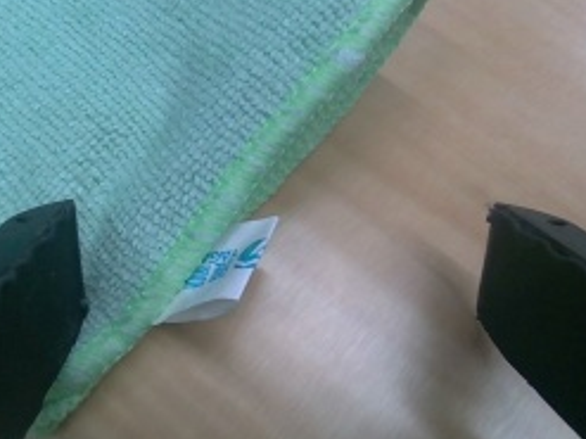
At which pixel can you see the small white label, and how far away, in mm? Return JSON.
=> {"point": [221, 278], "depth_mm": 91}
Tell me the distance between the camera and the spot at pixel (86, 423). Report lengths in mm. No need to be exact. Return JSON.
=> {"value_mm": 94}
